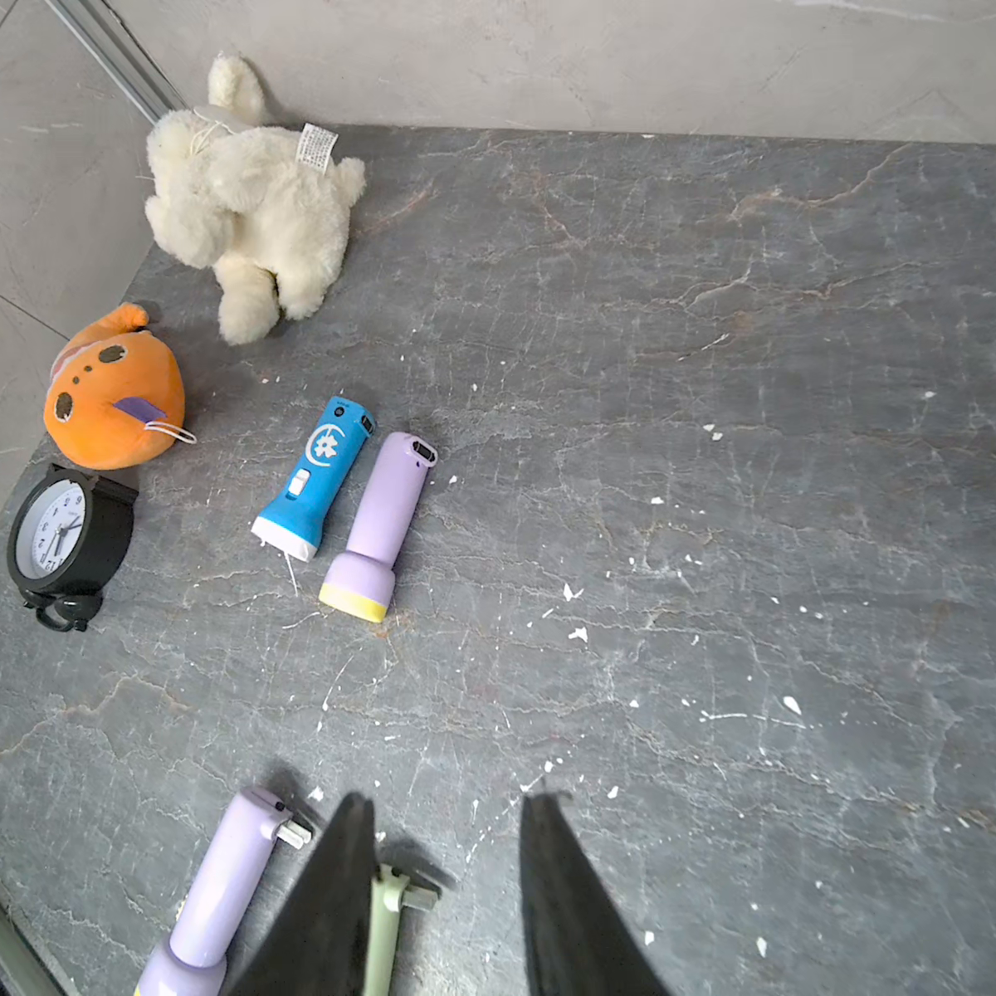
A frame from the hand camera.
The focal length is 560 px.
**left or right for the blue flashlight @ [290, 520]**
Left

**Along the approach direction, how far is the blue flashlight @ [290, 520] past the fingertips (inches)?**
10.9 in

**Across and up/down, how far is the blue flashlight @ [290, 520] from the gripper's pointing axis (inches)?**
4.5 in to the left / 3.9 in down

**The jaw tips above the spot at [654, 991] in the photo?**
Yes

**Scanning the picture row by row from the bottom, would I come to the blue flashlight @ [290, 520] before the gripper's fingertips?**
No

